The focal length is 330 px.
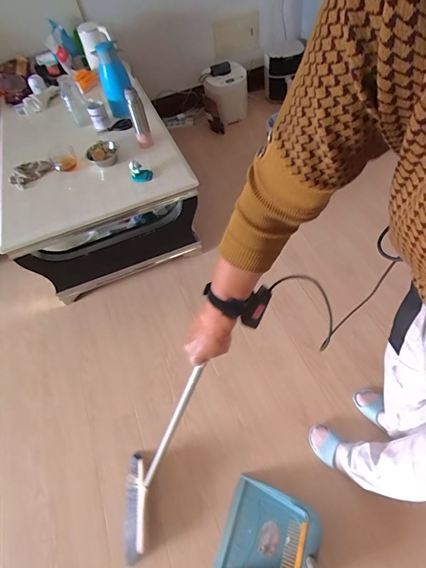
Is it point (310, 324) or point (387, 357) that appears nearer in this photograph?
point (387, 357)

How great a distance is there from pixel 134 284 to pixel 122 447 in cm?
71.4

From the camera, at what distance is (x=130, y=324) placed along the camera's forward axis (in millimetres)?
1546

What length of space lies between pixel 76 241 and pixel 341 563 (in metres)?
1.466

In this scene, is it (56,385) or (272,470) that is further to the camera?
(56,385)

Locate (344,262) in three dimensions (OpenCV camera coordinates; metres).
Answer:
(0.601, -0.097, 1.515)

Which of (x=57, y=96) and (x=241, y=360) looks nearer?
(x=241, y=360)

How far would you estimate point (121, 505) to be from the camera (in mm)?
1085

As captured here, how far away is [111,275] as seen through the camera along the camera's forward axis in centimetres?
153.3

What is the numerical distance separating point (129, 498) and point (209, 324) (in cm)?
87.0

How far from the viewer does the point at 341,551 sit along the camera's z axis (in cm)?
97.0

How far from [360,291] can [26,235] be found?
1429mm

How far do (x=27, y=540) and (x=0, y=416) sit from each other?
45.4 cm

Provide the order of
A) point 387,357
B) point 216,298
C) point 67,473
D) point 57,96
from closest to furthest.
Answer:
point 216,298 → point 387,357 → point 67,473 → point 57,96

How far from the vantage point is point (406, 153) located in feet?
0.801

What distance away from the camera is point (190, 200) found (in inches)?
56.98

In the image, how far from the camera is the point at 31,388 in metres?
1.291

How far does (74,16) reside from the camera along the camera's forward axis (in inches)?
71.68

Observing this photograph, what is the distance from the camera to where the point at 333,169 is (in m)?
0.305

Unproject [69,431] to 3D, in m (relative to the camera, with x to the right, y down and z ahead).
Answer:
(-0.511, 0.523, 1.178)

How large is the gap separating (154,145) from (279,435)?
1315 millimetres

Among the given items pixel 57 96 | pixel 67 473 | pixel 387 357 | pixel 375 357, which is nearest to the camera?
pixel 387 357

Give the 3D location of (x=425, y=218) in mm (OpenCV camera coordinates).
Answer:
(151, -46, 235)
